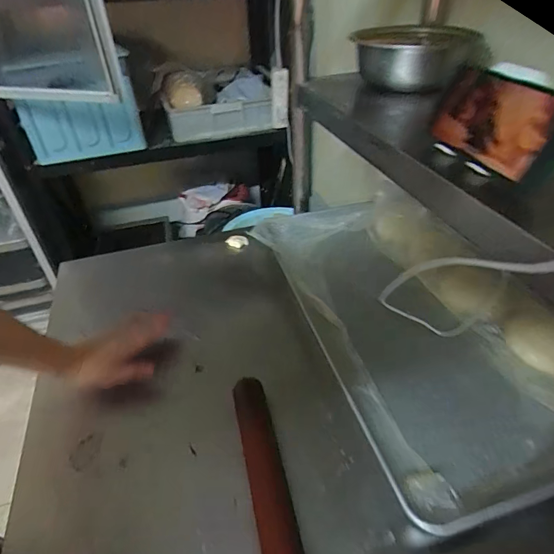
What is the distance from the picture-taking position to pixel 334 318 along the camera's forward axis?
573 mm

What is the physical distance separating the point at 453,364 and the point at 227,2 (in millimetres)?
1230

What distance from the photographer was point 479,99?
15.47 inches

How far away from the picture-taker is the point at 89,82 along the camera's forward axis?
3.427 feet

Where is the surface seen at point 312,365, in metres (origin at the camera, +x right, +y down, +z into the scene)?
(0.064, 0.159, 0.701)

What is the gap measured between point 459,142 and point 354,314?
304 mm

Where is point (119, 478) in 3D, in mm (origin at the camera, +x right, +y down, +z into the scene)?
(-186, 238, 459)

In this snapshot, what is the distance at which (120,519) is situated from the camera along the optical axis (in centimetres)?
43.0

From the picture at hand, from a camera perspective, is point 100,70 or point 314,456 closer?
point 314,456

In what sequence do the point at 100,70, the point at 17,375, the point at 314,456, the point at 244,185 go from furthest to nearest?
1. the point at 244,185
2. the point at 17,375
3. the point at 100,70
4. the point at 314,456

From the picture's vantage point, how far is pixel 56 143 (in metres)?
1.33

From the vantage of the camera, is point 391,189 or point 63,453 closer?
point 63,453

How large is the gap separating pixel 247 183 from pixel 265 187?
0.357 feet

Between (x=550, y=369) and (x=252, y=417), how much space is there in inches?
16.21

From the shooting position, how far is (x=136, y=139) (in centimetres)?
138.8

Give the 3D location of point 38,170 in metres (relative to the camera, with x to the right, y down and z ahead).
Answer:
(-0.851, -0.382, 1.388)

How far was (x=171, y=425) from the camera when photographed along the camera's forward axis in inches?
20.08

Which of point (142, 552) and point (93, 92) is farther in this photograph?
point (93, 92)

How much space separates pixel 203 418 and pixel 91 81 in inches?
38.25

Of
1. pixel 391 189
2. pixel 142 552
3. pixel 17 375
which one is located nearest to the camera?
pixel 142 552

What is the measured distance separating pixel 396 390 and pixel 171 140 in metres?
1.24

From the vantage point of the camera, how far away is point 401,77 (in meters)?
0.62

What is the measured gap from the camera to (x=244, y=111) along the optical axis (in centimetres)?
139.0
